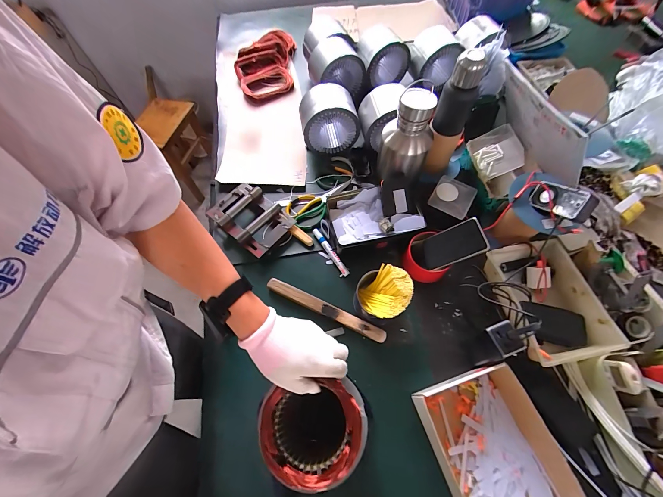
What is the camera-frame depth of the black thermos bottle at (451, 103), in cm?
66.9
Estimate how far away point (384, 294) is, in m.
0.54
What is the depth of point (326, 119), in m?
0.73
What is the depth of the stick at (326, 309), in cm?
61.5
